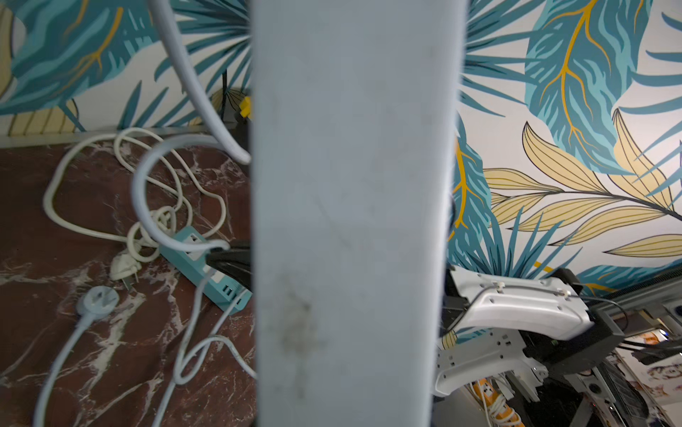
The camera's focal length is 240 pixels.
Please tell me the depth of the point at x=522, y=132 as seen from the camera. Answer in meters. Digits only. 0.565
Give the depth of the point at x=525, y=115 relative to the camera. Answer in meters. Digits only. 0.552
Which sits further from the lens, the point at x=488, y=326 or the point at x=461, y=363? point at x=461, y=363
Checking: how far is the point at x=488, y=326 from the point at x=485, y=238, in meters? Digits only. 0.417
